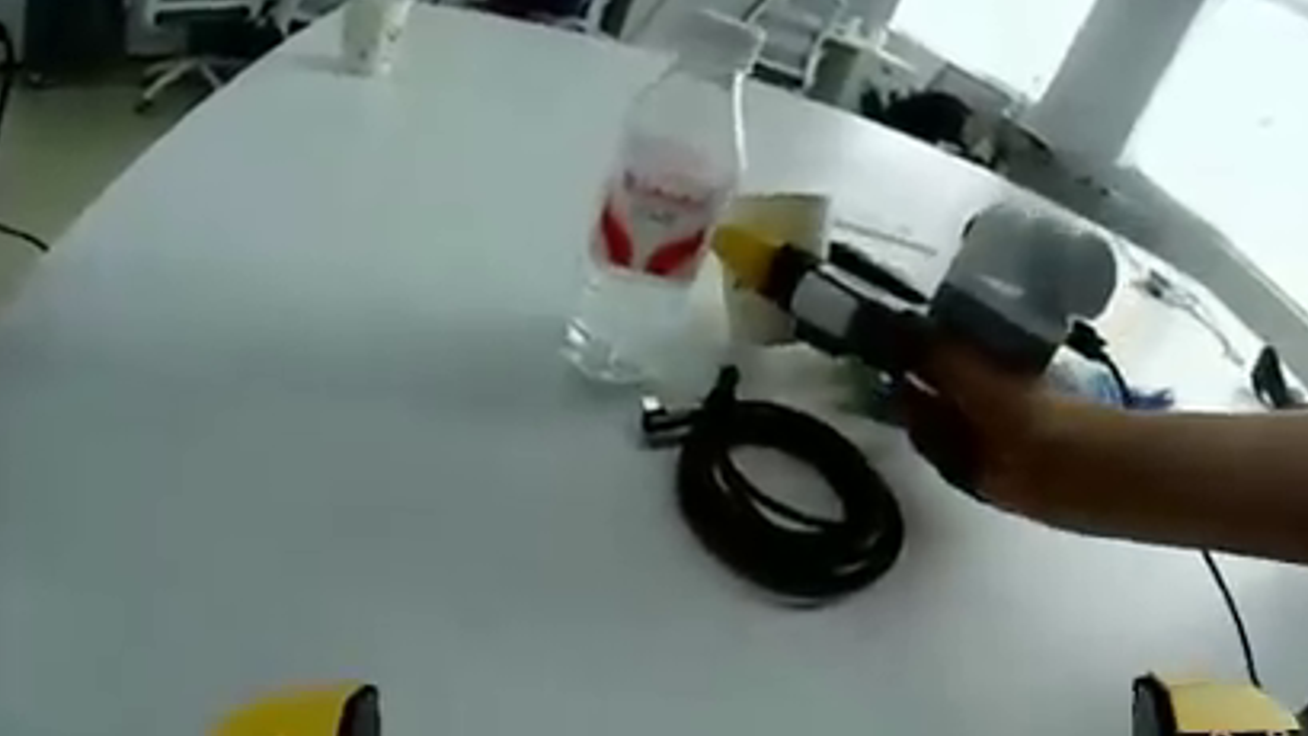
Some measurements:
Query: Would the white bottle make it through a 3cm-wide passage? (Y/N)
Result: N
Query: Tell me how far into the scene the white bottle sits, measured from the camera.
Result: 26cm
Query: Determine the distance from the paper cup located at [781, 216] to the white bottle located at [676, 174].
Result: 7cm
